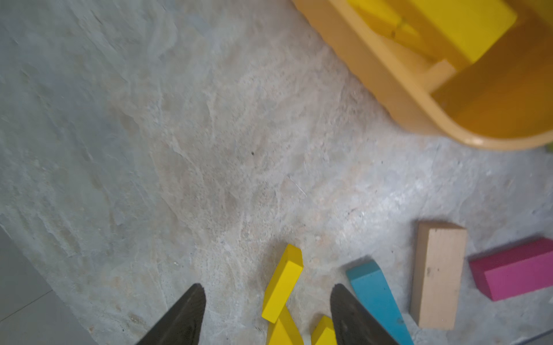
- forward gap from the gripper tips along the tool axis to the yellow building block near column 289, row 270: 0.051 meters
- the yellow building block near column 289, row 270 offset from gripper (L/R): right: 0.017 meters
